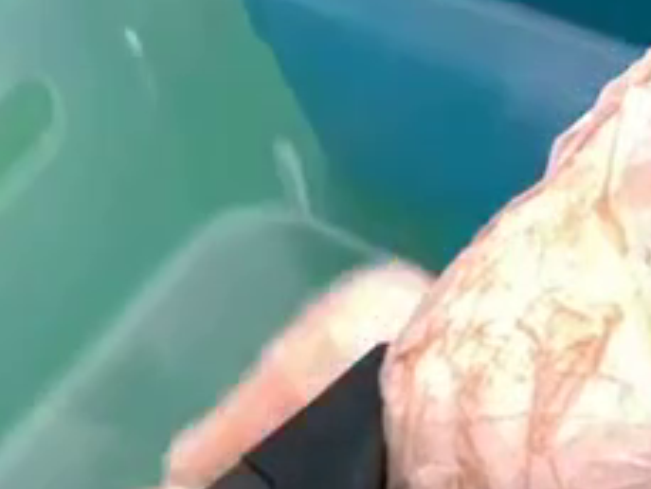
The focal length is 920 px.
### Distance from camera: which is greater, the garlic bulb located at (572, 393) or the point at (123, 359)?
The point at (123, 359), it's more distant.

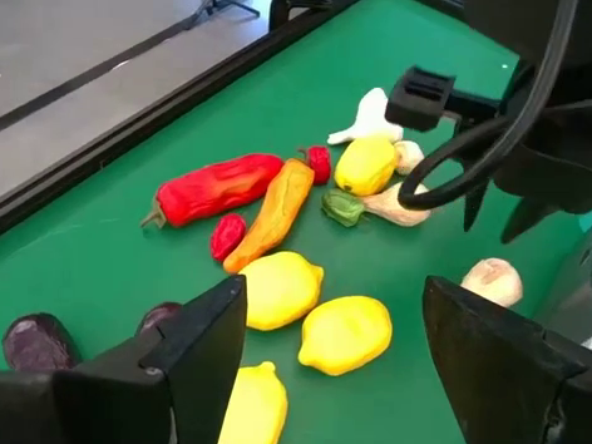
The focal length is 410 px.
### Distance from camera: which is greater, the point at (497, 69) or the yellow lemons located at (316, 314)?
The point at (497, 69), it's more distant.

